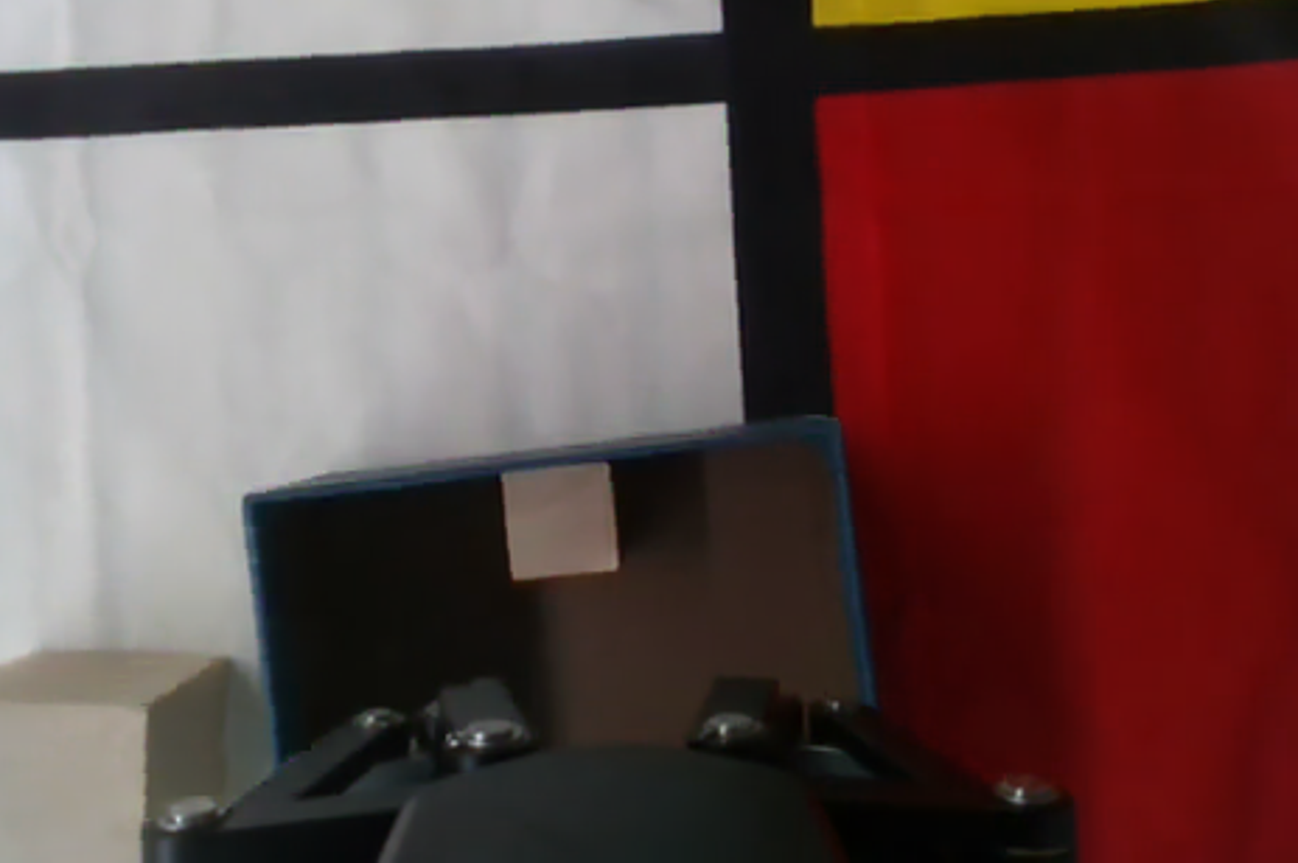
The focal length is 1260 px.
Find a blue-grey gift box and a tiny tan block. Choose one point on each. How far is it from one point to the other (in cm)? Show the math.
Blue-grey gift box: at (396, 612), depth ≈ 37.1 cm
Tiny tan block: at (559, 497), depth ≈ 34.7 cm
Offset across the image ≈ 6.1 cm
Depth offset = 37.1 - 34.7 = 2.4 cm
Straight-line distance = √(offset across the image² + depth offset²) = √(6.1² + 2.4²) = 6.6 cm
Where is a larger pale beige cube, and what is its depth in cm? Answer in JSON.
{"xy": [74, 738], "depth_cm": 31.8}
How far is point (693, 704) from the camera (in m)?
0.374
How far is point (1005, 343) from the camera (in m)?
0.382
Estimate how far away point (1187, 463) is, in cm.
38.1
